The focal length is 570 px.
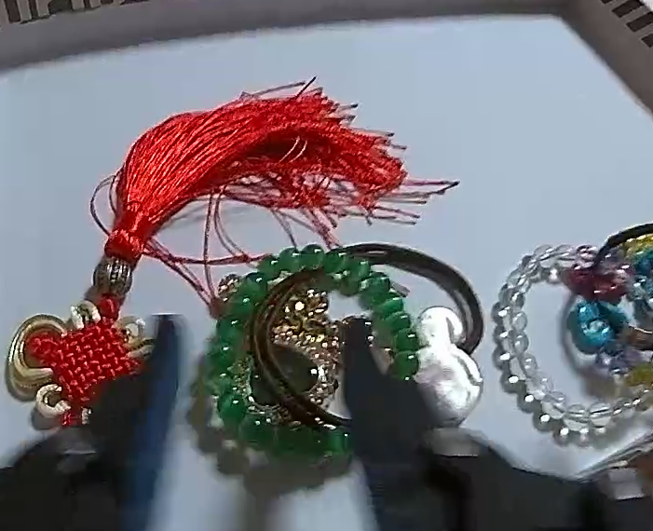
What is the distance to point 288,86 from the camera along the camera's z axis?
0.221 meters

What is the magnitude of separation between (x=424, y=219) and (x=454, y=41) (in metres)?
0.112

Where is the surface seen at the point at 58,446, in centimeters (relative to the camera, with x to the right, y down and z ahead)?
(-4.2, 3.0, 8.1)

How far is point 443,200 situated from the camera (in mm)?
199

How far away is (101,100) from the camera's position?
0.203 m

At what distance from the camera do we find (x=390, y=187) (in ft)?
0.652

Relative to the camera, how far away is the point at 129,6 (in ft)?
0.699

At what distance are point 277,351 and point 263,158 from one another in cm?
7.7

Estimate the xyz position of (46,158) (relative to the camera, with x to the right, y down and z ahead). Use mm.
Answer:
(-99, -37, 184)

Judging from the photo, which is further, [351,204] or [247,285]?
[351,204]

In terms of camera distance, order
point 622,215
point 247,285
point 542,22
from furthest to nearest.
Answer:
point 542,22 > point 622,215 > point 247,285

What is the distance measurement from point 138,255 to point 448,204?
0.349ft

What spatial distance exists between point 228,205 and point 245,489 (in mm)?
91

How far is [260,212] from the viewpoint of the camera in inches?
7.28

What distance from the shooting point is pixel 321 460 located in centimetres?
14.5

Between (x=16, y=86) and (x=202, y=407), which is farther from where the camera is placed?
(x=16, y=86)

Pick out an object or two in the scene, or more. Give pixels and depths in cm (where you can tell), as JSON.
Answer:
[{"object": "clear bead bracelet", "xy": [529, 335]}, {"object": "red knot tassel", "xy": [254, 169], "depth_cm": 19.4}, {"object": "green bead bracelet", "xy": [312, 350]}]

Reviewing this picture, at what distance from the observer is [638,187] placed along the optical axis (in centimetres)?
21.9
